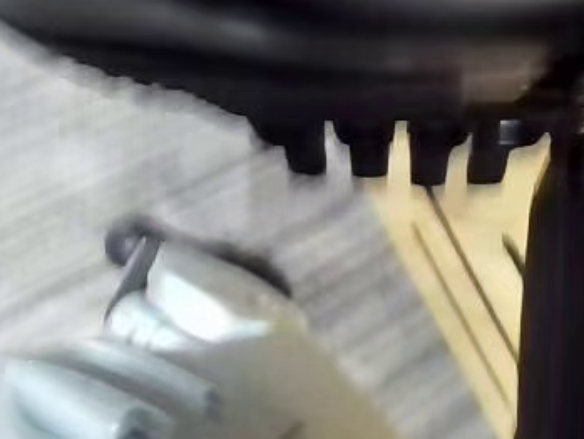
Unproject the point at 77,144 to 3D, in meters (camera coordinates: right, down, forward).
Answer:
(-0.222, -0.079, 0.596)

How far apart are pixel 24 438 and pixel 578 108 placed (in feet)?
0.33

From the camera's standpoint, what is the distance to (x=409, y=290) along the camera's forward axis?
0.61 meters

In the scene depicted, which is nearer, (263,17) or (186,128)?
(263,17)

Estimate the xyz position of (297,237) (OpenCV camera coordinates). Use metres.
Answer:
(0.007, 0.022, 0.606)

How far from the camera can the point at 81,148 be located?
0.60 m

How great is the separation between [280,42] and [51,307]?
0.61 m

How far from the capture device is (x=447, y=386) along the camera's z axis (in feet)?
2.02

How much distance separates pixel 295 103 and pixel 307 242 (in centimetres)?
53.3

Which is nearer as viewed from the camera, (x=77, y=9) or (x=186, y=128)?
(x=77, y=9)

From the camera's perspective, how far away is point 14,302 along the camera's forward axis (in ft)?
1.98

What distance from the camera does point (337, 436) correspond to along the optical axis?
0.387 ft

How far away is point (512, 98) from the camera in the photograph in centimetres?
6.4

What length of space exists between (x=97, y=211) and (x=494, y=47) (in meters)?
0.59

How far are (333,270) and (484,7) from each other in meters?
0.57

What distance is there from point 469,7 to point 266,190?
56.0 centimetres

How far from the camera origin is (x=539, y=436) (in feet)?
0.19

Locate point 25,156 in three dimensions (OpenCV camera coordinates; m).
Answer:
(-0.271, -0.065, 0.596)

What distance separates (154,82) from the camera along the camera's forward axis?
70 millimetres

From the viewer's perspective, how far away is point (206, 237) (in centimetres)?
60.3
